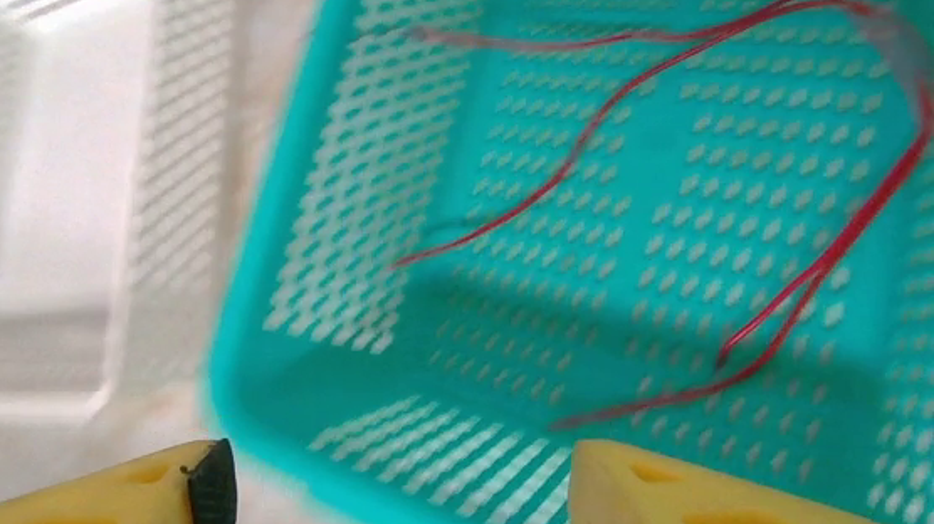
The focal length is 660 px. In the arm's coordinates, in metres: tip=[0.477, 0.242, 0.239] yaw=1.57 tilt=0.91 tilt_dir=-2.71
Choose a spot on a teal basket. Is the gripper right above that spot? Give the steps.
Teal basket: pixel (346, 150)
Spot straight below the gripper: (644, 462)
Error right in the image ≈ -0.097 m
Error up in the image ≈ 0.132 m
Image right, in the arm's axes = (cos(yaw), sin(yaw)) = (cos(1.57), sin(1.57)) = (0.001, 1.000)
Image up, in the arm's axes = (-sin(yaw), cos(yaw)) = (-1.000, 0.001)
Move = error right * image right + error up * image up = -0.097 * (0.001, 1.000) + 0.132 * (-1.000, 0.001) = (-0.132, -0.097) m
Goal = tip + move = (0.477, 0.242) + (-0.132, -0.097) = (0.345, 0.145) m
Distance to move = sqrt((-0.132)^2 + (-0.097)^2) = 0.164 m
Lined up (within 0.02 m)? 0.164 >= 0.02, so no
